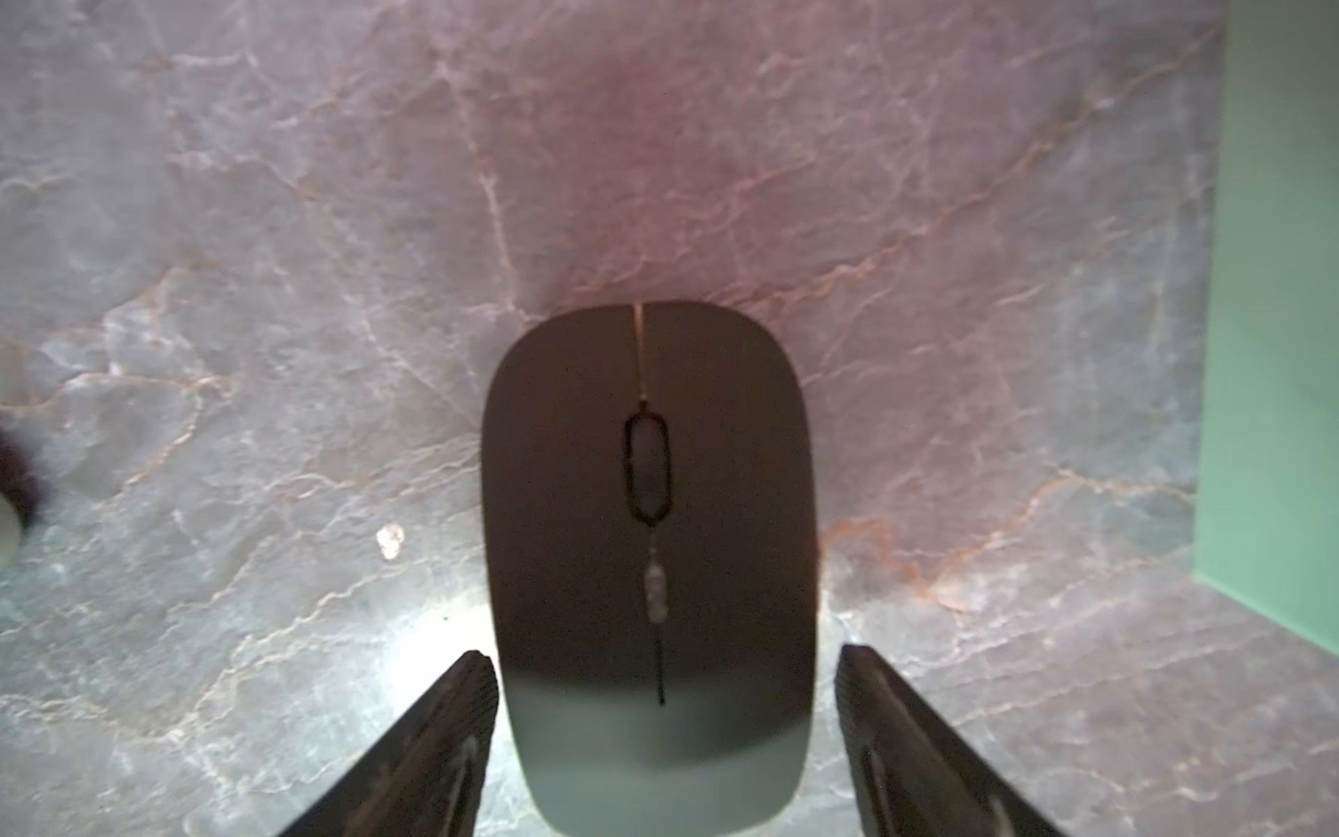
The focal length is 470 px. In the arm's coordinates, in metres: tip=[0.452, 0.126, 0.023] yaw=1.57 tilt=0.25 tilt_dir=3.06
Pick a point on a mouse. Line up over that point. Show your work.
Mouse: pixel (593, 510)
Where the gripper would land: (663, 639)
Offset right in the image ≈ -0.012 m
Offset up in the image ≈ 0.039 m
Image right, in the arm's axes = (cos(yaw), sin(yaw)) = (cos(1.57), sin(1.57)) = (0.001, 1.000)
Image up, in the arm's axes = (-sin(yaw), cos(yaw)) = (-1.000, 0.001)
Move = offset right × image right + offset up × image up = -0.012 × (0.001, 1.000) + 0.039 × (-1.000, 0.001) = (-0.039, -0.012) m
Goal = tip + move = (0.452, 0.126) + (-0.039, -0.012) = (0.413, 0.114) m
Length of the move = √((-0.039)² + (-0.012)²) = 0.041 m
Lined up to begin with (within 0.02 m)? 0.041 ≥ 0.02, so no
